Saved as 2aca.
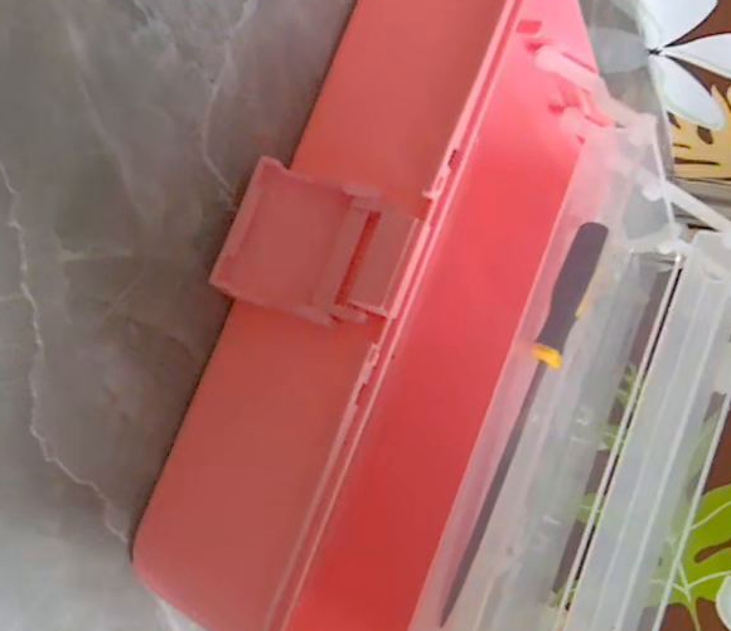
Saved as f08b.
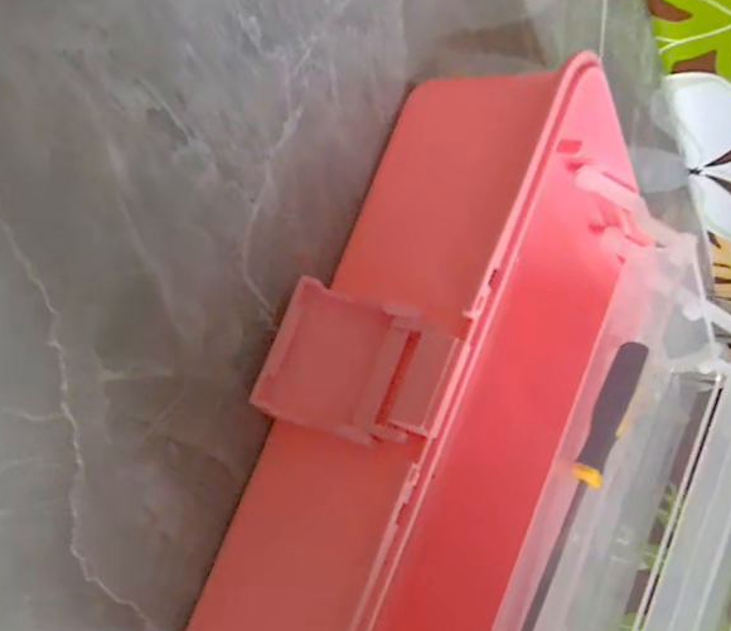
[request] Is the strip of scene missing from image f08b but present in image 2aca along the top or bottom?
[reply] bottom
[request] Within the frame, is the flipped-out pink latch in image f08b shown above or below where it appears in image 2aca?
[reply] below
